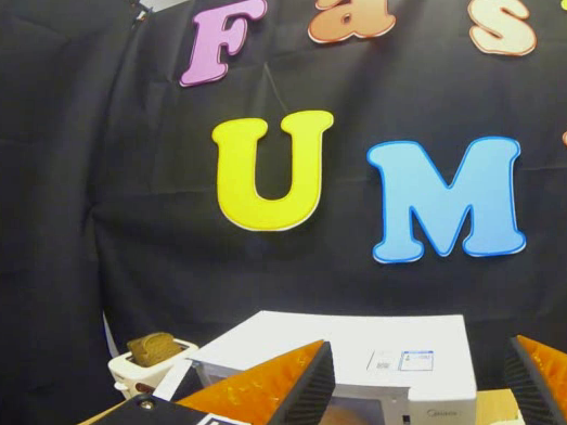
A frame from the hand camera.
Which object lies further away from the lens, pixel (158, 127) or pixel (514, 128)? Tell me briefly.
Farther: pixel (158, 127)
Compare pixel (213, 168) with pixel (387, 231): which one is closer to the camera? Tell me briefly.
pixel (387, 231)
Please report the distance between the lens and pixel (295, 144). Tell me briefly.
Depth: 804 millimetres.
